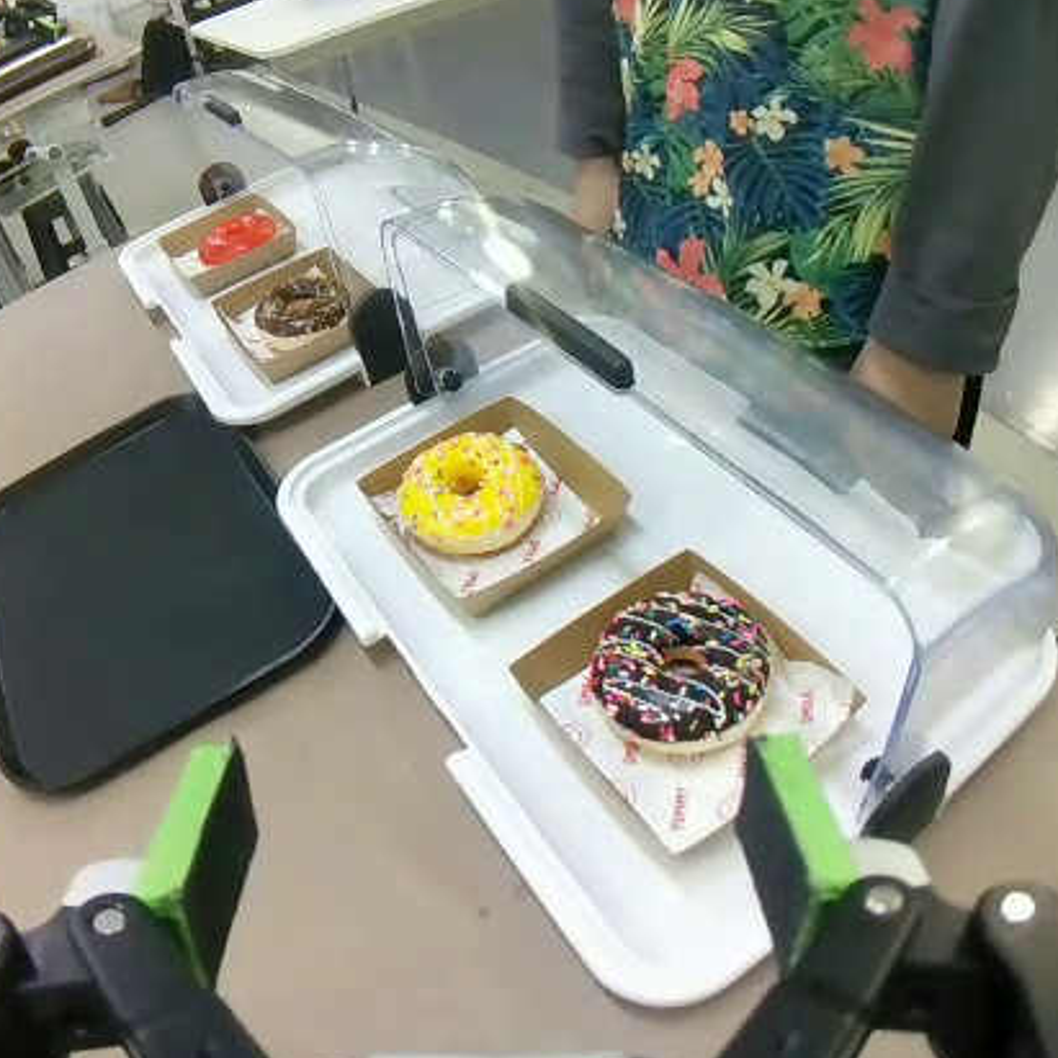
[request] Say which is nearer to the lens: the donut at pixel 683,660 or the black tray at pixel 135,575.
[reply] donut
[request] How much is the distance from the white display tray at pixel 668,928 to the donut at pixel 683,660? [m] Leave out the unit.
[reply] 0.128
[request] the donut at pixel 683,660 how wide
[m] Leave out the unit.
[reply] 0.084
